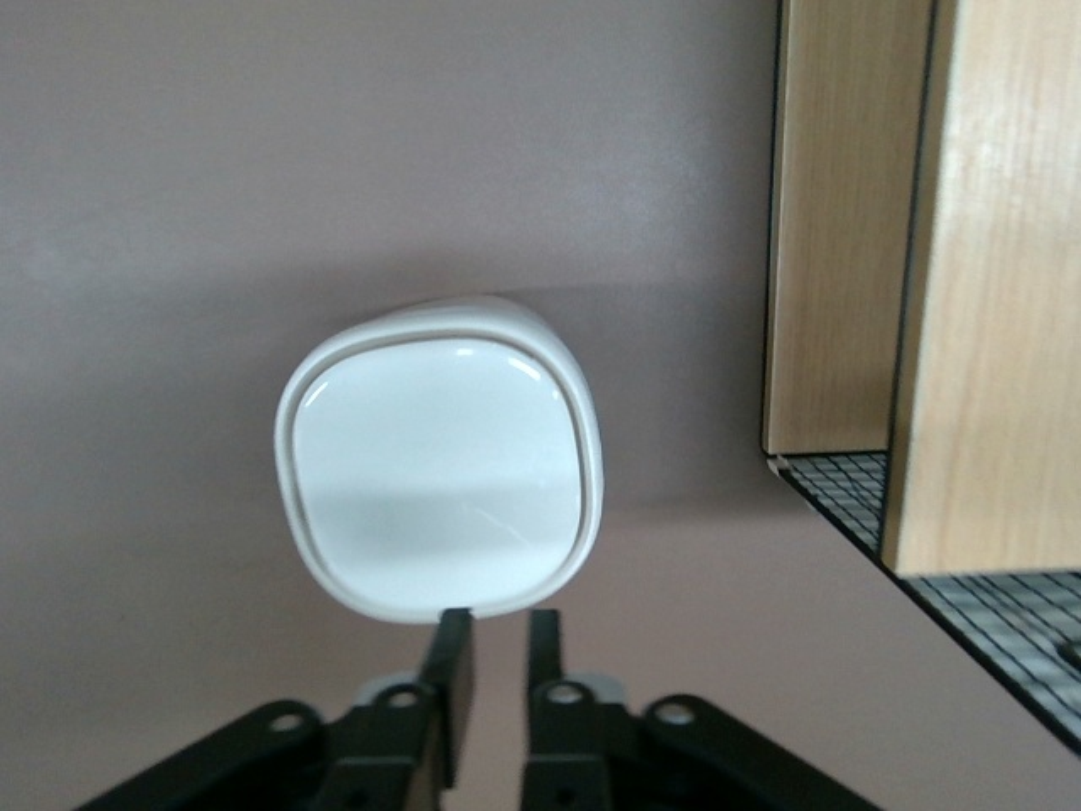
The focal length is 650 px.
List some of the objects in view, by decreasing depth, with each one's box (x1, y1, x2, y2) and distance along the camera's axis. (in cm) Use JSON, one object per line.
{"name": "white plastic container", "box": [275, 297, 603, 623], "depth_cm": 26.4}
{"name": "black wire rack", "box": [775, 453, 1081, 754], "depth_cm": 22.8}

